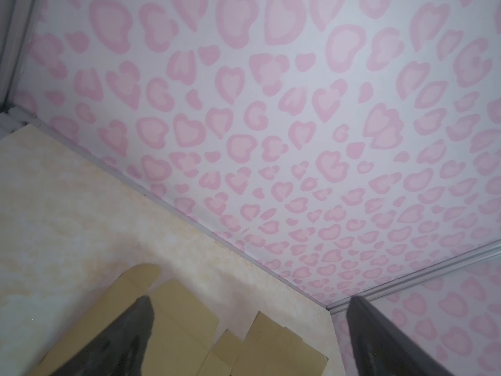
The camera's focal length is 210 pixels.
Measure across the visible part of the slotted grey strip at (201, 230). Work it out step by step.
True span: about 110.9 cm
Endpoints: (10, 109), (323, 307)
Span in the image = sqrt((323 - 10)^2 + (307 - 109)^2) = 370 px
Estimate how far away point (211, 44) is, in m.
0.367
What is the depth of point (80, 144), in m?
0.471
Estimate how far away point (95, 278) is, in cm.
35.6
